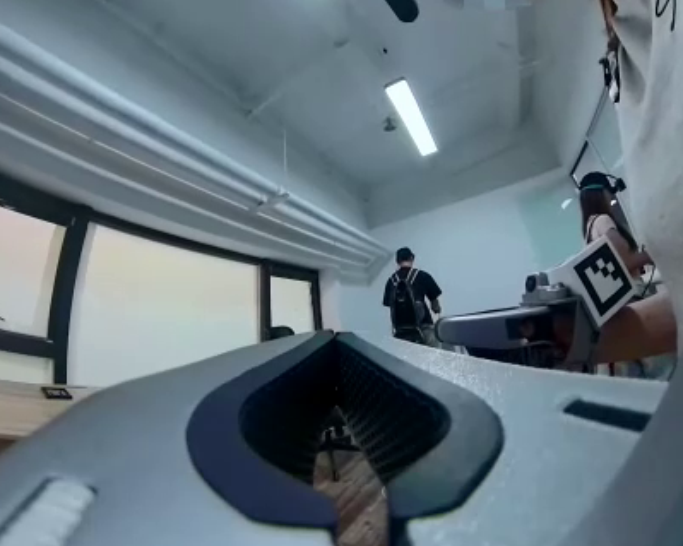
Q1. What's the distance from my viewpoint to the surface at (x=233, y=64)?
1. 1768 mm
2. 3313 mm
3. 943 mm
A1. 1.

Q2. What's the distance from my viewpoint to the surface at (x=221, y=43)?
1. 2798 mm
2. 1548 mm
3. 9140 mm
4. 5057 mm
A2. 2.

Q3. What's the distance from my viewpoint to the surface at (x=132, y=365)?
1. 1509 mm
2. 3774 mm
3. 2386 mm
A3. 1.

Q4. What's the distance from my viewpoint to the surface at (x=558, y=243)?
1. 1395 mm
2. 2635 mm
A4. 2.

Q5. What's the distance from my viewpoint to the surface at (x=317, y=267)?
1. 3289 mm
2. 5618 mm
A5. 1.

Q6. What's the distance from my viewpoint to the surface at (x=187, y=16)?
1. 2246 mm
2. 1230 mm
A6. 2.

